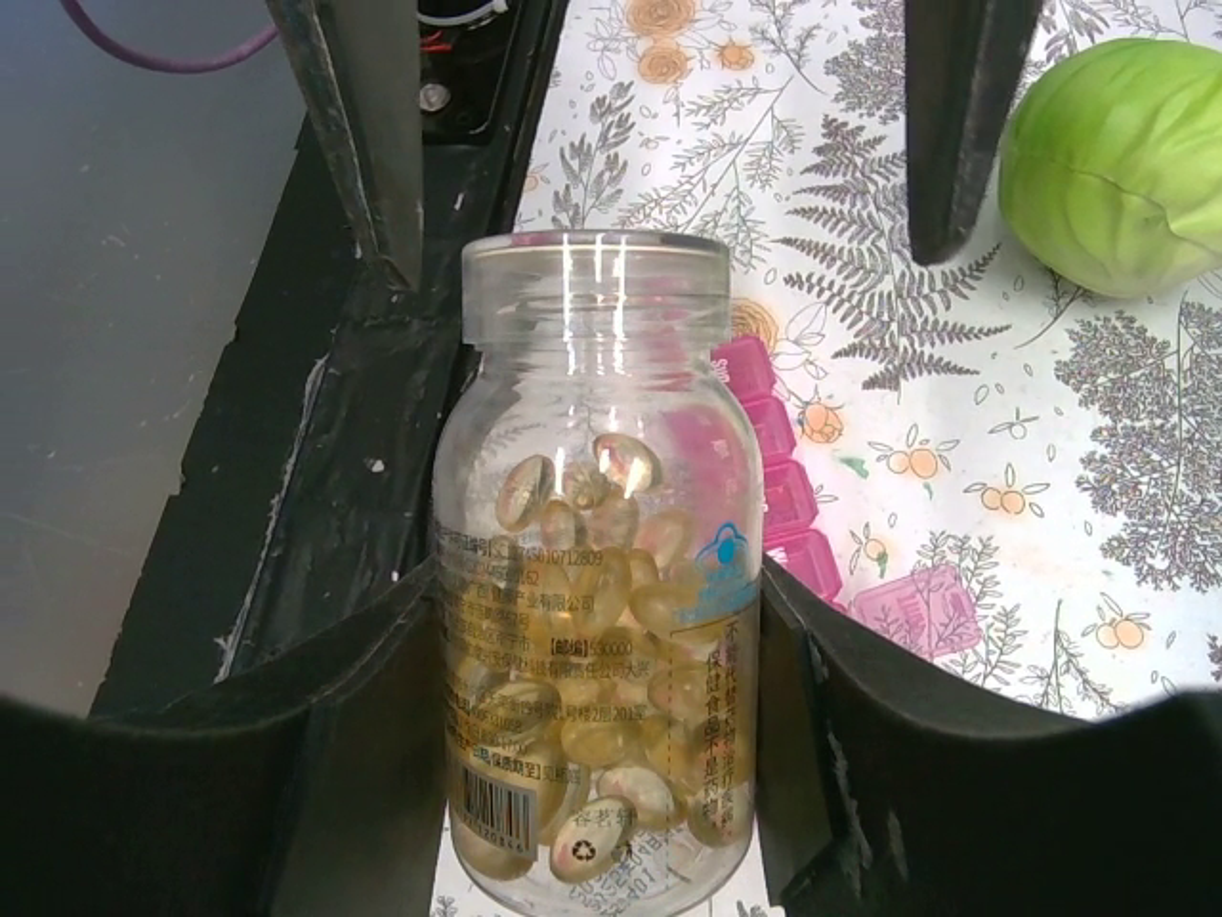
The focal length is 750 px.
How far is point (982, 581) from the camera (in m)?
0.286
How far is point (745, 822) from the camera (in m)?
0.115
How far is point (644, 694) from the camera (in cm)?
9.9
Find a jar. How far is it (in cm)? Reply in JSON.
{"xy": [600, 482], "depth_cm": 9.7}
